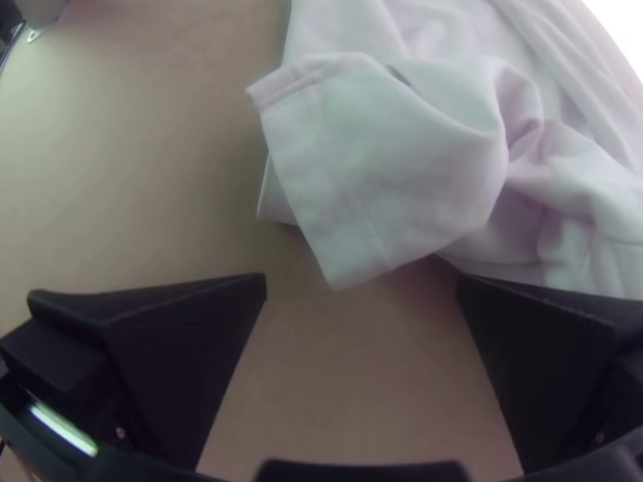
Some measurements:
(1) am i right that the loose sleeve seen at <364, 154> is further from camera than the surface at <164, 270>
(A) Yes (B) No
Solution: B
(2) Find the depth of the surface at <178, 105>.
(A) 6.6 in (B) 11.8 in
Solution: A
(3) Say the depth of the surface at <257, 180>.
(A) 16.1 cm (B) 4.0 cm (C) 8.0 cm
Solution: A
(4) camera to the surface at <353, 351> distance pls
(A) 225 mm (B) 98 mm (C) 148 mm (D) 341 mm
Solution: C
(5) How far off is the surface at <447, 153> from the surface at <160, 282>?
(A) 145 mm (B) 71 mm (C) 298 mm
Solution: A
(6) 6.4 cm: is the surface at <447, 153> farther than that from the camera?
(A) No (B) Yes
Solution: B
